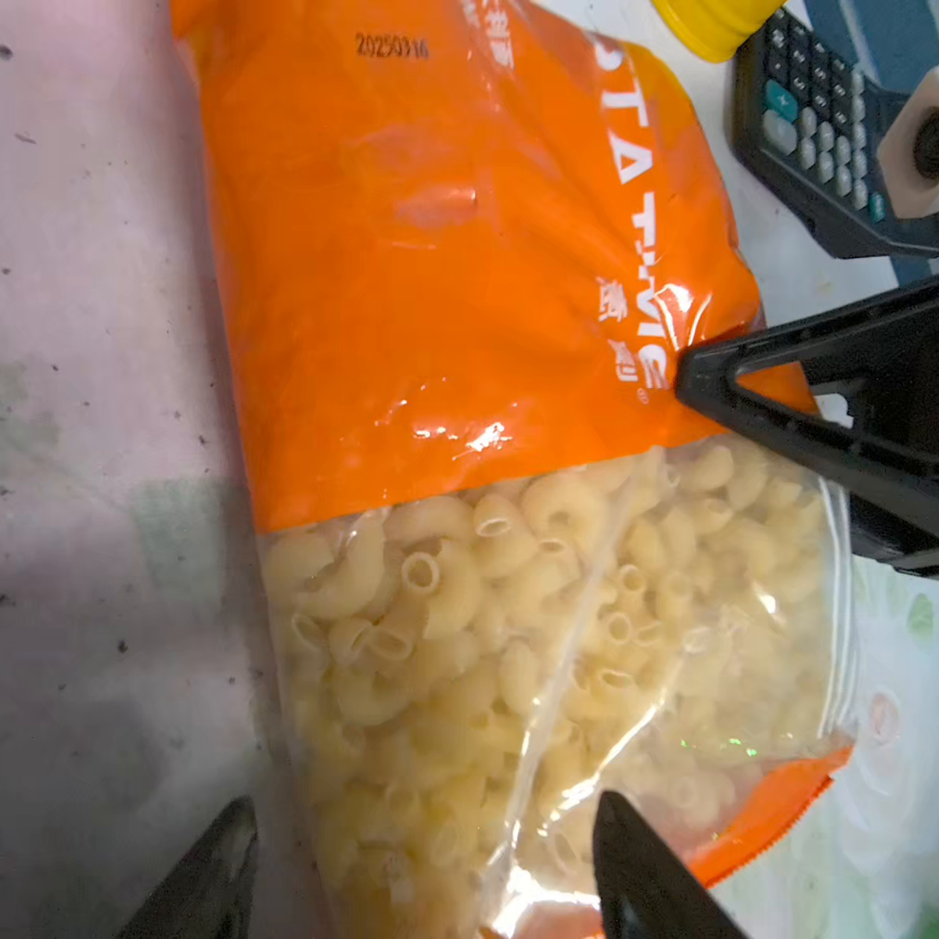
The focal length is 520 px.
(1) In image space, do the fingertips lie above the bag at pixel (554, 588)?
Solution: No.
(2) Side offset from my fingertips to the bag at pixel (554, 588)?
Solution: Right 0.031m.
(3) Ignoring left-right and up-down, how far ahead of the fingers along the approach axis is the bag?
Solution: 0.036m.
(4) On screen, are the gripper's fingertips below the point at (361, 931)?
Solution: No.
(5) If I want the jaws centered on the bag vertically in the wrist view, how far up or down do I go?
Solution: Up 0.021m.
